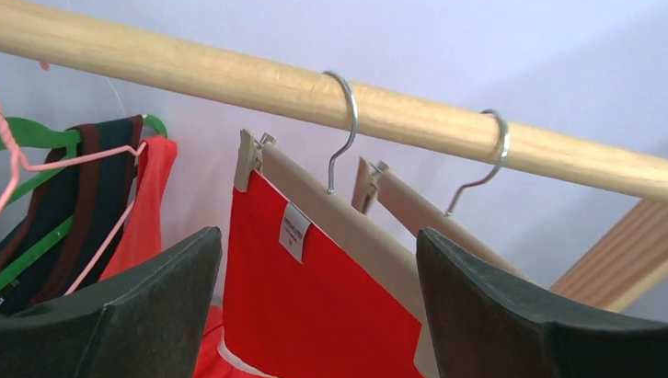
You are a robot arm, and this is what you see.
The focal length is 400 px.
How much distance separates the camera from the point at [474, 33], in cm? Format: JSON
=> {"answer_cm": 47.5}
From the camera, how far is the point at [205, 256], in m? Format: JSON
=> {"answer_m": 0.130}
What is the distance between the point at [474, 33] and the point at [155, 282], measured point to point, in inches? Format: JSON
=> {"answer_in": 19.1}
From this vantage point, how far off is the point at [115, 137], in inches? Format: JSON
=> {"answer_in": 14.5}
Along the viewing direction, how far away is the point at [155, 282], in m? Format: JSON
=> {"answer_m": 0.092}
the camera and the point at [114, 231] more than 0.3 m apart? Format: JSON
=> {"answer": true}
